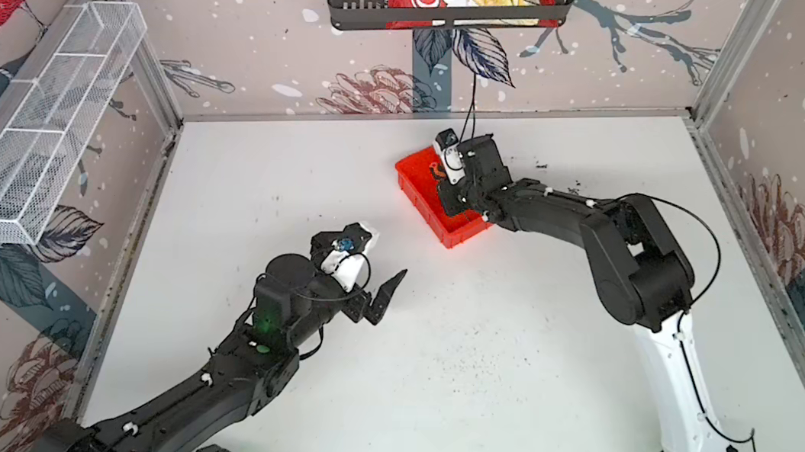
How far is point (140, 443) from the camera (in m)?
0.464
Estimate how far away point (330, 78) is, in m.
1.204
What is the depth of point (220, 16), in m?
1.081
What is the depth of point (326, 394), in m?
0.863
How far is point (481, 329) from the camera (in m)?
0.918
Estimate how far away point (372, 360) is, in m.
0.889
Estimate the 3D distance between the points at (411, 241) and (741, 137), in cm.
71.2
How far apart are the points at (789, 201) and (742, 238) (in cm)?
10.7
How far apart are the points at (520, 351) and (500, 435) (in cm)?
12.8
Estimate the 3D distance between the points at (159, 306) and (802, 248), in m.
1.122
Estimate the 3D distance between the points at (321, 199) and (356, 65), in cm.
29.9
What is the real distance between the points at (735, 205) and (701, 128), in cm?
21.8
